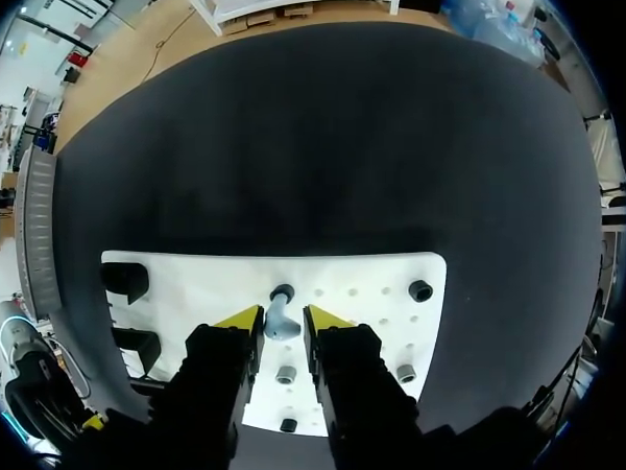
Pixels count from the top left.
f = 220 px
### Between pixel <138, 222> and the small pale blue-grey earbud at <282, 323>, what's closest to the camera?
The small pale blue-grey earbud at <282, 323>

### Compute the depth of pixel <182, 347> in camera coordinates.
0.139 m

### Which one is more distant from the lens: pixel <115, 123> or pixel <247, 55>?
Pixel <115, 123>

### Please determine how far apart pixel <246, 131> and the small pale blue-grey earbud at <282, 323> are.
0.120 m

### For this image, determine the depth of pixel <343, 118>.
0.123 m

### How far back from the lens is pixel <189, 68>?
0.137 m

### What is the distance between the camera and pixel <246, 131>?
0.131 m

